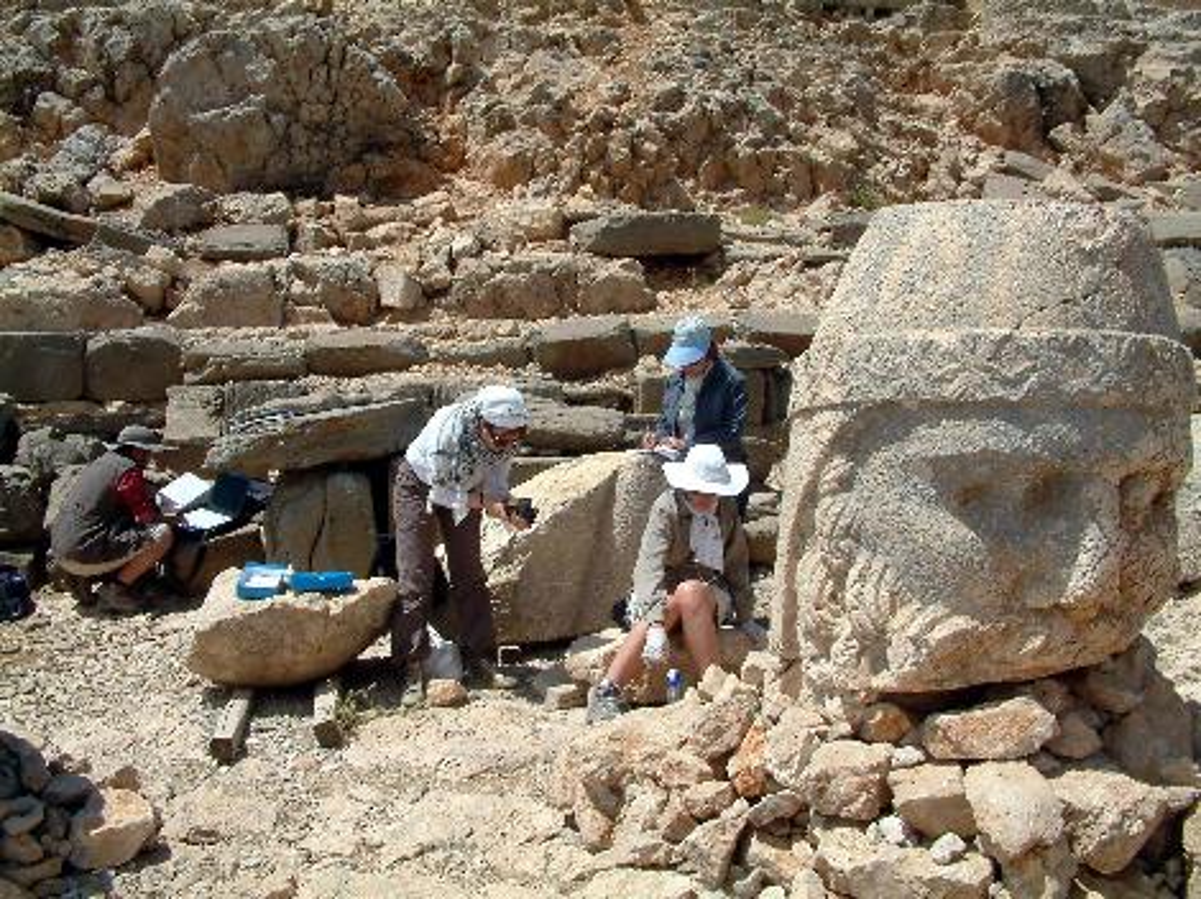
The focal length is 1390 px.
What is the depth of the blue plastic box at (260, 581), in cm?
622.7
